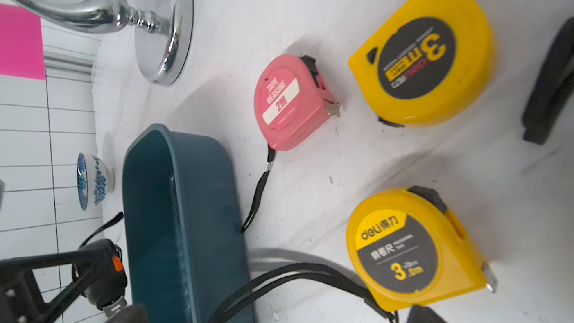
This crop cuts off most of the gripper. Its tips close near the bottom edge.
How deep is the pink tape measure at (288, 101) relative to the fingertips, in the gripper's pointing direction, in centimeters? 13.0 centimeters
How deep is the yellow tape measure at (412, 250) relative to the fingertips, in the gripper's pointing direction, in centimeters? 3.9 centimeters
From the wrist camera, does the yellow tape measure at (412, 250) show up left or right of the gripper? Right
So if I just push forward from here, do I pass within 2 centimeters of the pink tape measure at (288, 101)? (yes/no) No
